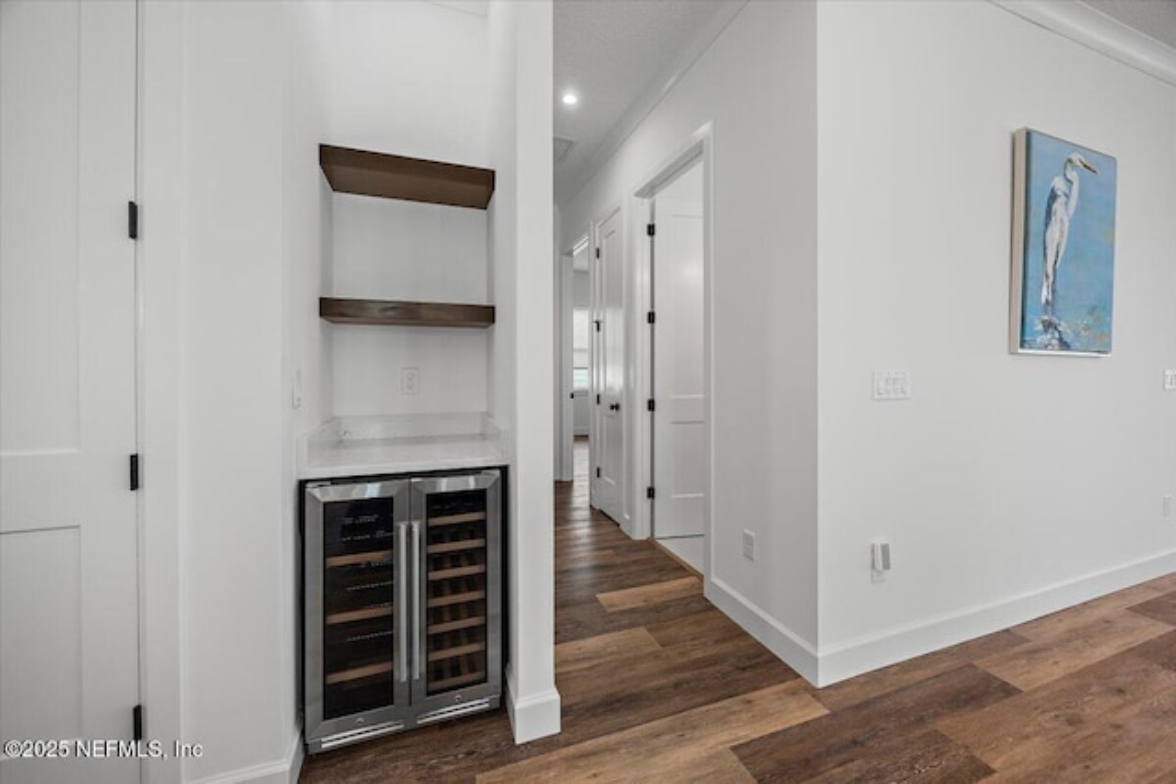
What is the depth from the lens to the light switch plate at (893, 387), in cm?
204.1
